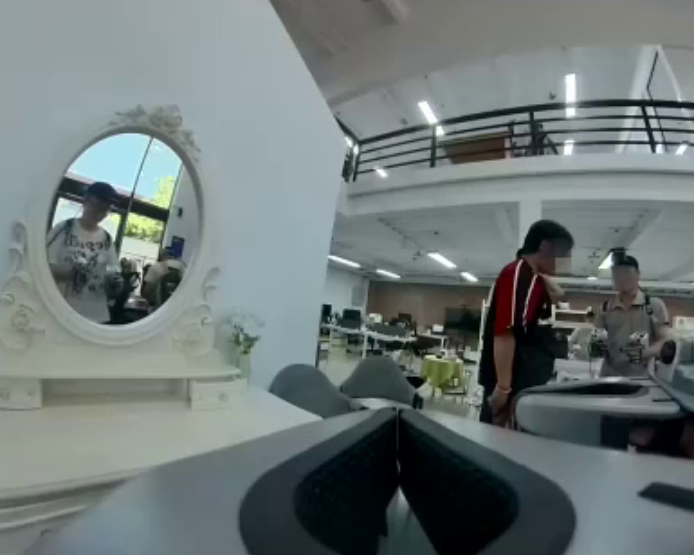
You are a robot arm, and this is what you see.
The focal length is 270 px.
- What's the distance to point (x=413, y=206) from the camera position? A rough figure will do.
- The camera is 130 in from point (x=413, y=206).
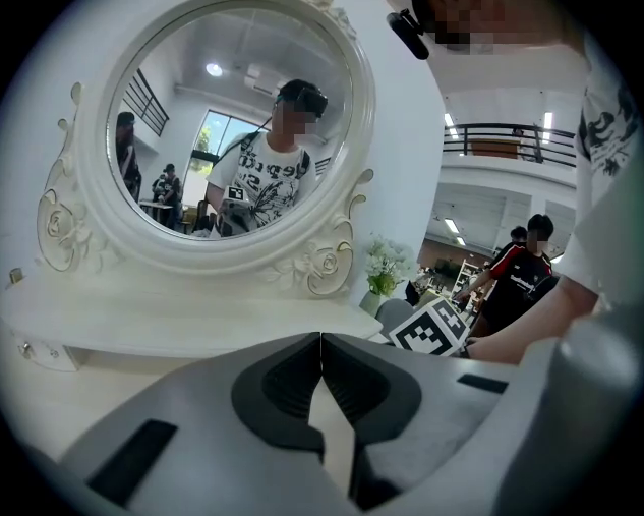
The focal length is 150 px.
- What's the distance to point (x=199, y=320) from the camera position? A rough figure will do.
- The camera is 7 in from point (x=199, y=320).
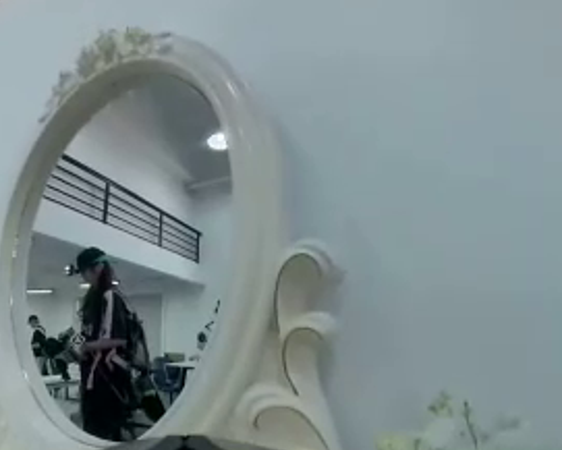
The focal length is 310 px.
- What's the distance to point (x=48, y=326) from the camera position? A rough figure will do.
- The camera is 14 in from point (x=48, y=326).
